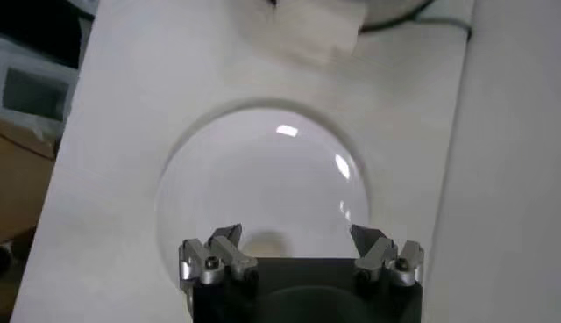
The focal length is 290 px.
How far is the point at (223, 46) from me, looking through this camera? 43.2 cm
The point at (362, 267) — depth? 14.8 cm
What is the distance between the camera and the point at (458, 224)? 45.0 cm
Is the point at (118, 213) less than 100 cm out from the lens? yes
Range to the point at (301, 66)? 44.6 cm
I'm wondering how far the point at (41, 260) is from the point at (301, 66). 46.0 cm
